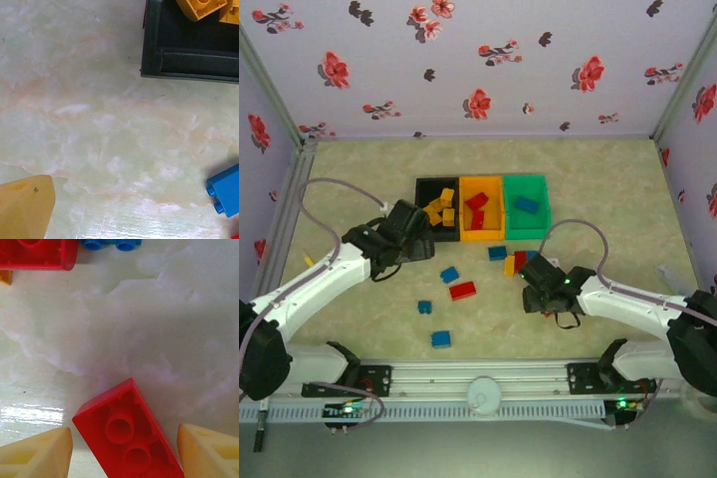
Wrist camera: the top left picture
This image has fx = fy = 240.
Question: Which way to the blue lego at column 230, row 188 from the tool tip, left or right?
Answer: Right

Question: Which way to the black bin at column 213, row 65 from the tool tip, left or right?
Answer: Right

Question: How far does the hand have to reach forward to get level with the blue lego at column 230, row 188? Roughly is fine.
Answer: 7 cm

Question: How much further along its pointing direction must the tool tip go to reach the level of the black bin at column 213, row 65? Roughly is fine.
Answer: 11 cm

